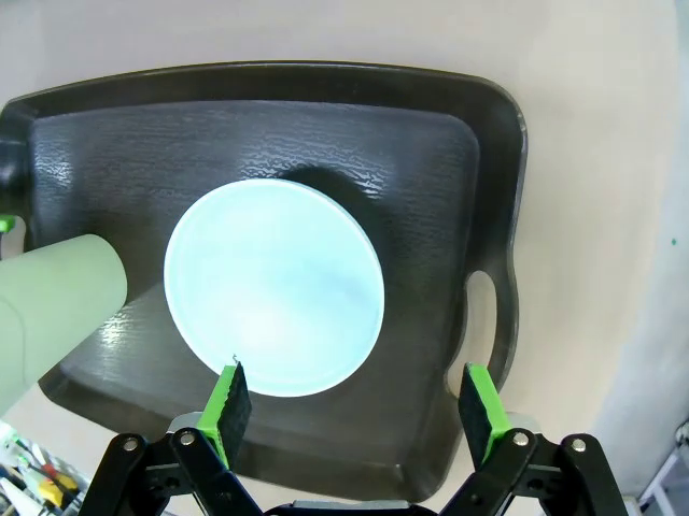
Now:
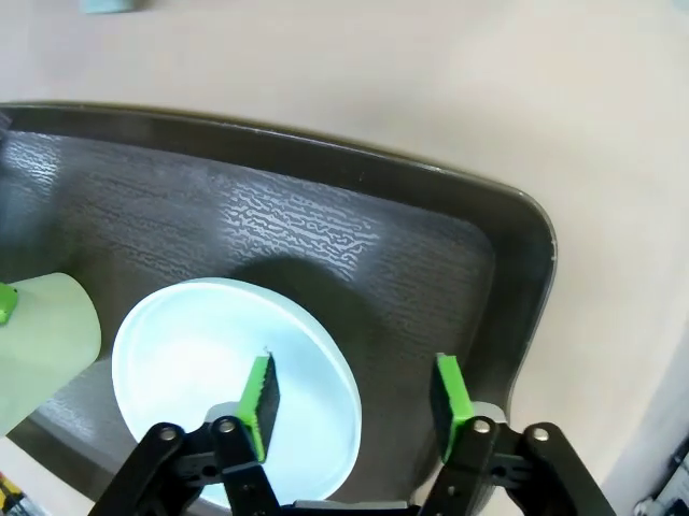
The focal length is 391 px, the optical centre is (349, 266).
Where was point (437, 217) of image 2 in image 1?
[423, 115]
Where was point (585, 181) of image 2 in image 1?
[545, 71]
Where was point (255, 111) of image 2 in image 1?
[261, 55]
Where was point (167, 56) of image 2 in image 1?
[178, 26]
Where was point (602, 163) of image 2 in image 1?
[558, 56]
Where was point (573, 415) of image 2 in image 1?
[578, 284]
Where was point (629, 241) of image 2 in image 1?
[596, 119]
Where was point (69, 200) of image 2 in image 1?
[105, 162]
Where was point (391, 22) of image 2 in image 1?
out of view
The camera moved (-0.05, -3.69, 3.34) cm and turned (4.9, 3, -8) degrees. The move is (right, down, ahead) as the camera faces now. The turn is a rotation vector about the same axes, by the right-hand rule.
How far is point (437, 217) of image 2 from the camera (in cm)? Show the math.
Match in image 1: (423, 115)
Lens distortion: too large to triangulate
Depth by eye ≈ 17.3 cm
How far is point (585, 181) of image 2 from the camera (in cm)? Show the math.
Match in image 1: (545, 71)
Lens distortion: too large to triangulate
Depth by eye ≈ 16.3 cm
